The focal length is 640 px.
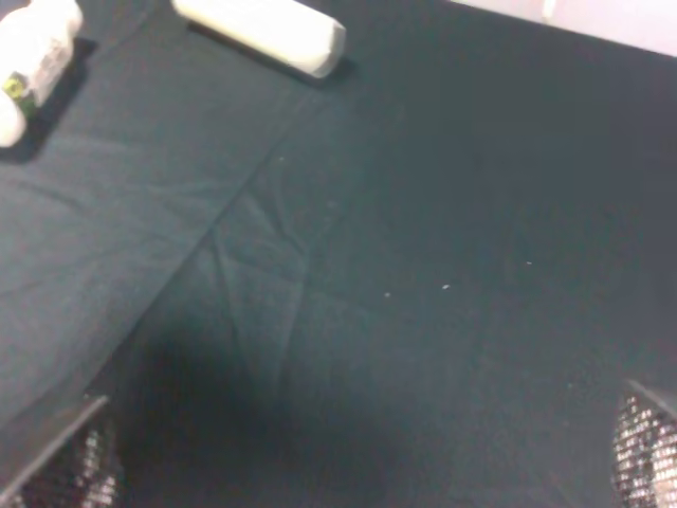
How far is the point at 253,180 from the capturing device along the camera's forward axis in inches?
19.55

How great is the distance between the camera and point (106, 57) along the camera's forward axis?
0.576m

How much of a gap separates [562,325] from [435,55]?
288 millimetres

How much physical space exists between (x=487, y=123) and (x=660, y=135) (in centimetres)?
13.7

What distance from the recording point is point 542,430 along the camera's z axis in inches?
14.87

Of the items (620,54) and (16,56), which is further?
(620,54)

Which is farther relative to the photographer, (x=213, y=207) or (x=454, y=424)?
(x=213, y=207)

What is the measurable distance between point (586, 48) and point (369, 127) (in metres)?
0.226

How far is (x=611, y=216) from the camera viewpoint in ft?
1.551

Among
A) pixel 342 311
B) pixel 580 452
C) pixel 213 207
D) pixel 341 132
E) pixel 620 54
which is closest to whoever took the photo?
pixel 580 452

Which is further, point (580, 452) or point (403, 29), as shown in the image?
point (403, 29)

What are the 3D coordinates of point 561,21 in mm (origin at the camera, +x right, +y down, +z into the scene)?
(206, -218, 610)

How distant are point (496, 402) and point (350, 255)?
5.50 inches

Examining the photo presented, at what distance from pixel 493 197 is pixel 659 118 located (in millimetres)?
171

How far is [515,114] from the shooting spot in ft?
1.769

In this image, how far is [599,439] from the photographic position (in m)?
0.374

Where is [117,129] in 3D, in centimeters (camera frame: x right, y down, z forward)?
(-17.5, -9.9, 51.1)

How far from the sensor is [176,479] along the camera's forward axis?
363 mm

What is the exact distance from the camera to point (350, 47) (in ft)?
1.953

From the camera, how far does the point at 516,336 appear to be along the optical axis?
0.414 metres

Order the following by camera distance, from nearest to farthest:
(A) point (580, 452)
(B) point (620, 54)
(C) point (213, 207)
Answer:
(A) point (580, 452)
(C) point (213, 207)
(B) point (620, 54)

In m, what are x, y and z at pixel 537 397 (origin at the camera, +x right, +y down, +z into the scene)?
(0.118, 0.086, 0.390)

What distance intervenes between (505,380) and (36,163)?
372 mm
